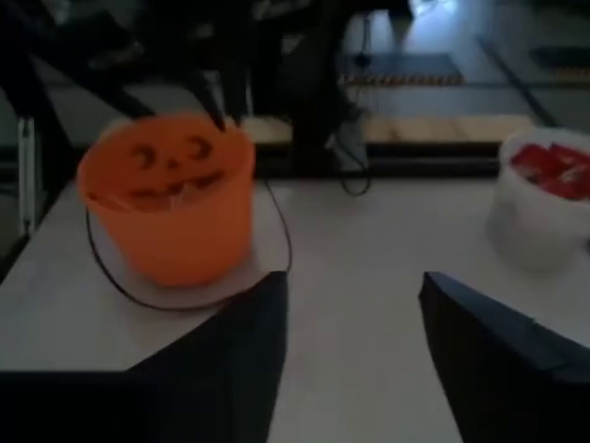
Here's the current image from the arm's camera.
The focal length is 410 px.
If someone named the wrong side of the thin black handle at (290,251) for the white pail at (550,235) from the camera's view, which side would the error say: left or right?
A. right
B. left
B
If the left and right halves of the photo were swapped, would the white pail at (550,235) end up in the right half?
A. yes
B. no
B
